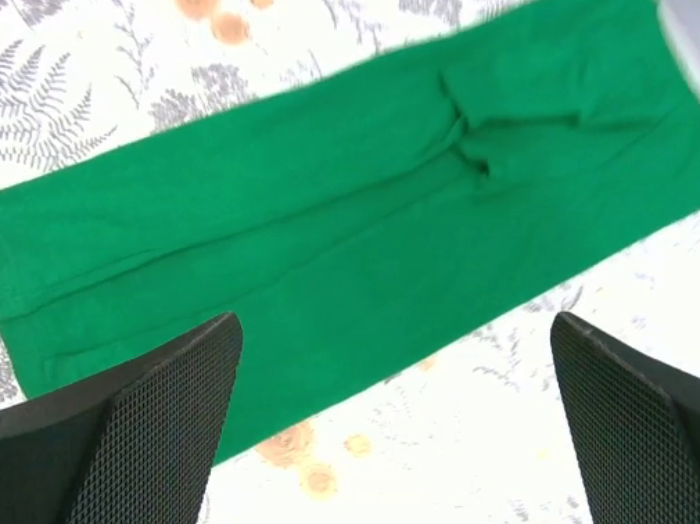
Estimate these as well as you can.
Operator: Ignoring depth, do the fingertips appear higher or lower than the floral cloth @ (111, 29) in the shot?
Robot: Lower.
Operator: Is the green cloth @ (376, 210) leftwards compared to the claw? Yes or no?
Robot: Yes.
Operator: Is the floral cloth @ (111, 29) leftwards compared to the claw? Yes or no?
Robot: Yes.
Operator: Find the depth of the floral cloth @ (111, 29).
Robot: 44.0 centimetres.
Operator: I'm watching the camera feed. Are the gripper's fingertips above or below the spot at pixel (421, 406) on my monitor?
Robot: Above.
